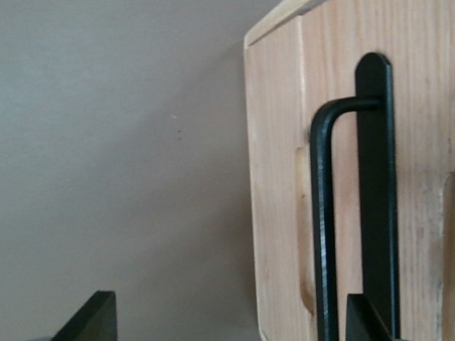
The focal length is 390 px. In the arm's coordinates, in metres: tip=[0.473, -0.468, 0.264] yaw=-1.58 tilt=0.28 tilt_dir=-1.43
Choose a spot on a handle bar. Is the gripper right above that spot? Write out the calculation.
Handle bar: pixel (322, 210)
Where the gripper would land: (176, 175)
Error right in the picture ≈ 0.042 m
Error up in the picture ≈ 0.026 m (as if seen from straight overhead; perspective puts the point's pixel below the landing spot)
Picture right, in the arm's axes = (cos(yaw), sin(yaw)) = (cos(-1.58), sin(-1.58)) = (-0.009, -1.000)
Picture up, in the arm's axes = (-sin(yaw), cos(yaw)) = (1.000, -0.009)
Move = error right × picture right + error up × picture up = 0.042 × (-0.009, -1.000) + 0.026 × (1.000, -0.009) = (0.026, -0.042) m
Goal = tip + move = (0.473, -0.468) + (0.026, -0.042) = (0.499, -0.510) m
Length of the move = √(0.026² + (-0.042)²) = 0.049 m
Lined up (within 0.02 m)? 0.049 ≥ 0.02, so no
